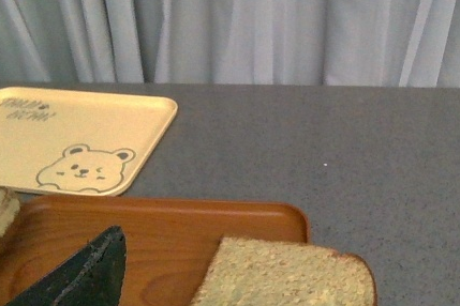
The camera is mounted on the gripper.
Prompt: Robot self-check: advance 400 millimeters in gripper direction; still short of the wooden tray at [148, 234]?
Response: No

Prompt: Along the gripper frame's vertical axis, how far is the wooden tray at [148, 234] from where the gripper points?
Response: It's 219 millimeters down.

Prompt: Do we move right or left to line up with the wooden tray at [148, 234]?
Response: Confirmed: left.

